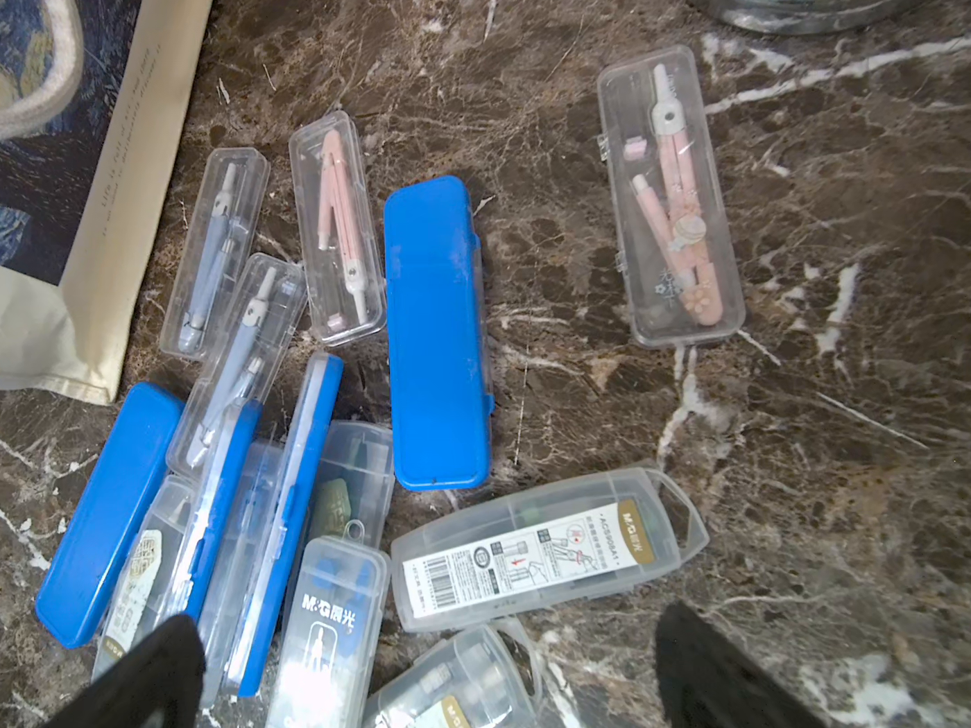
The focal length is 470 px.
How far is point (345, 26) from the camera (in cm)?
32.7
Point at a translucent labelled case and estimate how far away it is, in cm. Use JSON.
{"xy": [680, 266], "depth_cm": 21.2}
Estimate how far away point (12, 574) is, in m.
0.34
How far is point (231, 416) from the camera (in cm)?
23.4
